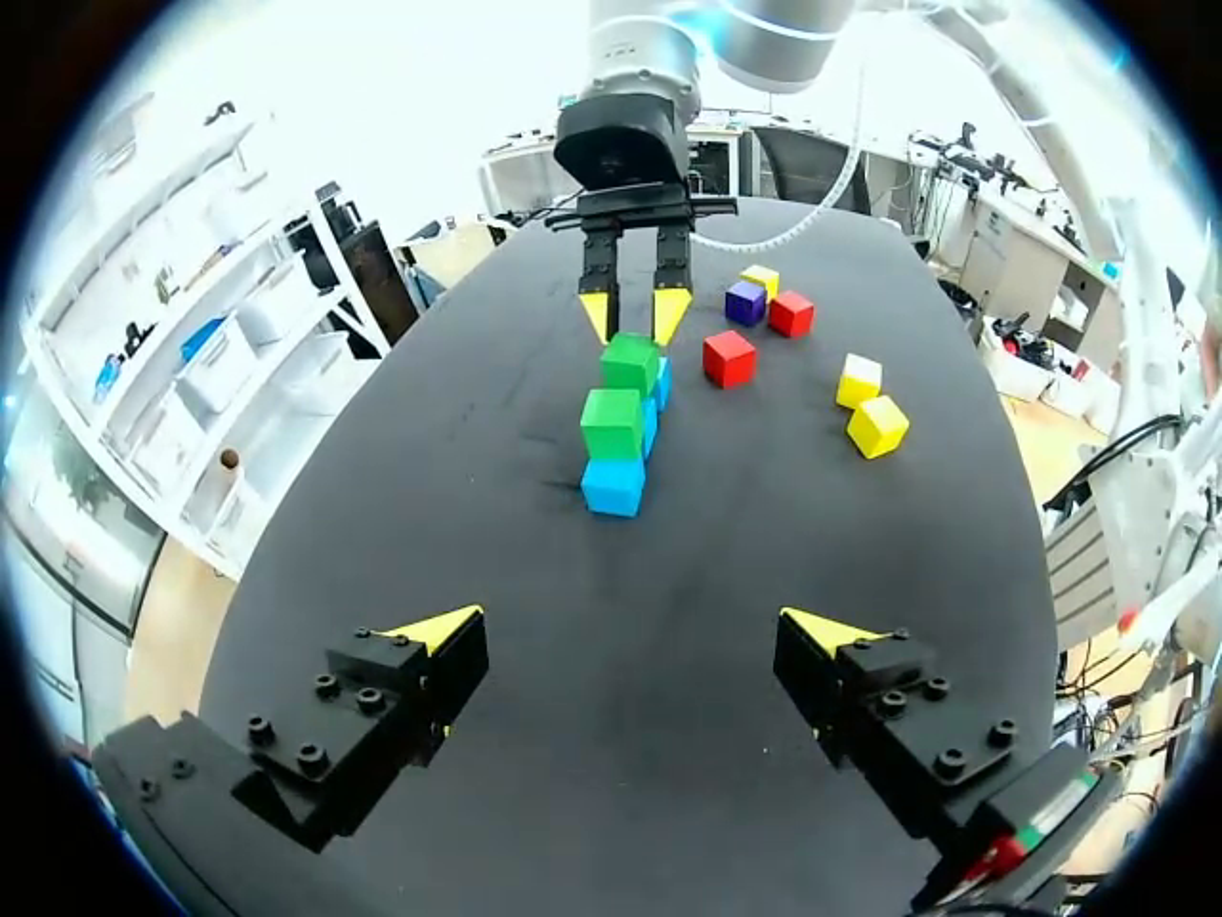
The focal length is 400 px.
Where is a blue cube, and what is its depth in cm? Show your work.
Position in the image: (613, 486)
Opposite edges: (581, 488), (642, 488)
Span in pixels = 642 - 581 = 61 px
Physical span: about 3.5 cm
Depth = focal length * physical span / span in pixels = 400 * 3.5 / 61 = 23.0 cm
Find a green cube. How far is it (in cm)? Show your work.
Position in the image: (613, 419)
Opposite edges: (611, 390), (611, 459)
Span in pixels = 459 - 390 = 69 px
Physical span: about 4.0 cm
Depth = focal length * physical span / span in pixels = 400 * 4.0 / 69 = 23.2 cm
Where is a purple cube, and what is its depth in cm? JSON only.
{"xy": [745, 297], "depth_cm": 33.4}
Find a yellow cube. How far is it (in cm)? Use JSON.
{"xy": [881, 425], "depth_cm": 23.0}
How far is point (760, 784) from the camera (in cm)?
14.5
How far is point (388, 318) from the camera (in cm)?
164.7
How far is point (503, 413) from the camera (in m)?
0.320
